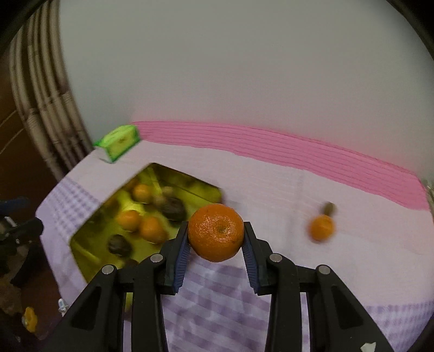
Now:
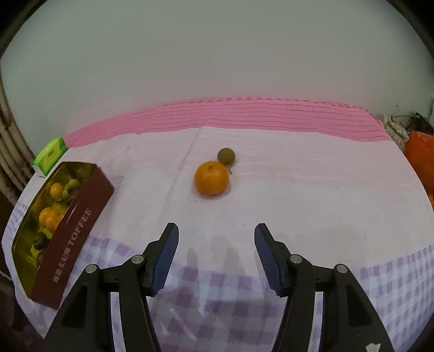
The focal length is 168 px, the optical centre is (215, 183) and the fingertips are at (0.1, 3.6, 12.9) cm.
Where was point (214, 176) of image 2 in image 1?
[327, 228]
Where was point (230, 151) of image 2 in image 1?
[333, 206]
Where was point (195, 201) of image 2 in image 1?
[308, 244]
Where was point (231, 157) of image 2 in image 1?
[331, 210]
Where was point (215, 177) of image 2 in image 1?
[327, 229]
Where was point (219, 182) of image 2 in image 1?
[329, 233]
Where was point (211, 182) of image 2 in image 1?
[324, 233]
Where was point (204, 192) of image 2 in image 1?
[314, 237]
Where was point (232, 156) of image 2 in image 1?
[332, 210]
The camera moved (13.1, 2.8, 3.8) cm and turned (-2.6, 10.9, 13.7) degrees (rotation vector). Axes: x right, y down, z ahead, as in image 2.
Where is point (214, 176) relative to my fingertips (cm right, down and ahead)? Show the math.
In image 1: (327, 228)
Lens distortion: too large to triangulate
Depth by eye ≈ 18.2 cm
Right of the camera = (x - centre x) * depth / focal length = (214 - 215) * 18.2 / 168 = -0.1 cm
Down from the camera = (y - centre y) * depth / focal length = (176 - 183) * 18.2 / 168 = -0.8 cm
From the fingertips = (right, down, depth) - fingertips = (-0.1, -0.8, 18.2) - (0.1, 3.6, 12.9) = (-0.2, -4.4, 5.3) cm
Between the fingers? no
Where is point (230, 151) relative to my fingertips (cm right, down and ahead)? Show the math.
In image 1: (333, 206)
Lens distortion: too large to triangulate
Depth by eye ≈ 22.0 cm
Right of the camera = (x - centre x) * depth / focal length = (230 - 215) * 22.0 / 168 = 2.0 cm
Down from the camera = (y - centre y) * depth / focal length = (151 - 183) * 22.0 / 168 = -4.2 cm
From the fingertips = (right, down, depth) - fingertips = (2.0, -4.2, 22.0) - (0.1, 3.6, 12.9) = (1.9, -7.8, 9.1) cm
Between the fingers? no
